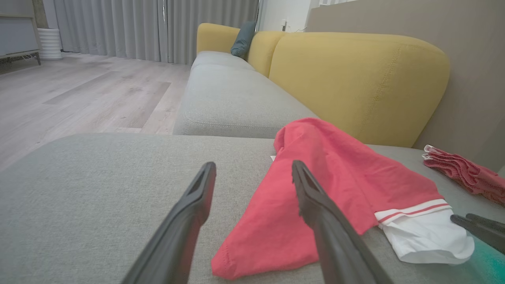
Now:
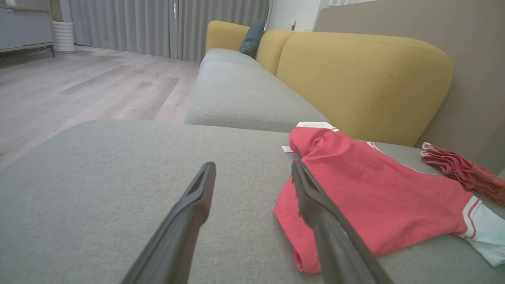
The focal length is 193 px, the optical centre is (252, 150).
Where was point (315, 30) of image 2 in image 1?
[306, 30]
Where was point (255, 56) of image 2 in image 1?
[246, 59]
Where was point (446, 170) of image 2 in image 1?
[451, 174]
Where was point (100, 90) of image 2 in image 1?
[87, 98]
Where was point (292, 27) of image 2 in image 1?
[283, 28]
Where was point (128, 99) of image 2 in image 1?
[117, 106]
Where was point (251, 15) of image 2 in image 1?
[242, 17]
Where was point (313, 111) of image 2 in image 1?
[308, 114]
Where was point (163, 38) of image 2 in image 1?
[152, 42]
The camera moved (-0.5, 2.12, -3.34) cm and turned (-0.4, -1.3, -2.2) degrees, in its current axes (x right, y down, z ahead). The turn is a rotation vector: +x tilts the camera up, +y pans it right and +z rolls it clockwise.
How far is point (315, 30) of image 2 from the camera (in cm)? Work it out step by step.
In image 1: (306, 30)
Lens distortion: small
Corrected for the turn = (306, 30) rotated by (0.4, 1.3, 2.2) degrees = (316, 30)
Shift in x = 316 - 315 = 1 px, too small to triangulate
Depth: about 166.5 cm
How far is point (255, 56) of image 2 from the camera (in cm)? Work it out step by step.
In image 1: (246, 59)
Lens distortion: small
Corrected for the turn = (246, 59) rotated by (0.4, 1.3, 2.2) degrees = (254, 57)
Shift in x = 254 - 255 = -1 px, too small to triangulate
Depth: about 235.4 cm
